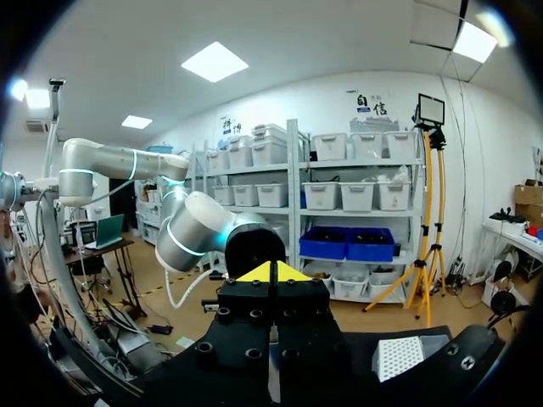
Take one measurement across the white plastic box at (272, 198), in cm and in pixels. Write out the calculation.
Real size ≈ 22.5 cm
Edge pixels: (271, 184), (273, 207)
Size in the image = √((273 - 271)² + (207 - 184)²) = 23 px
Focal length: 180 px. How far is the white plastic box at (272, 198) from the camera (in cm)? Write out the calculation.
Depth = focal length · real size / size in the image = 180 · 22.5 / 23 = 176.1 cm
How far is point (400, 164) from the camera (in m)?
1.158
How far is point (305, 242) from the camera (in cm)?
152.0
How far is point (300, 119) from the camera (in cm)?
208.3
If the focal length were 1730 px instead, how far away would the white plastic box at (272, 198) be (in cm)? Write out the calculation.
Depth = focal length · real size / size in the image = 1730 · 22.5 / 23 = 1692.4 cm
